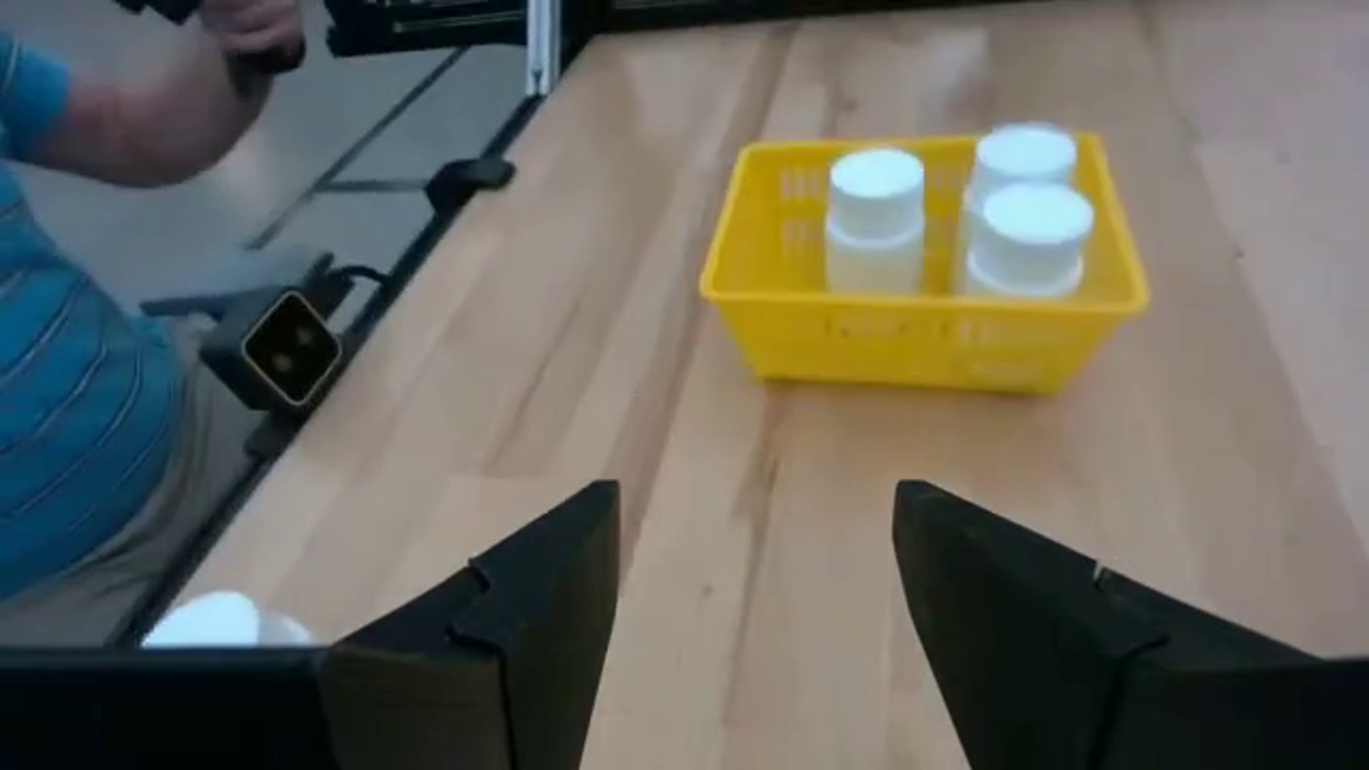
<question>Set the gripper width for the round white cap @ (878,174): how wide is it?</question>
<answer>35 mm</answer>
<question>Distance of the yellow basket from the lens?</question>
<answer>260 mm</answer>
<question>Find the distance between the round white cap @ (878,174) and the camera.</question>
<answer>272 mm</answer>
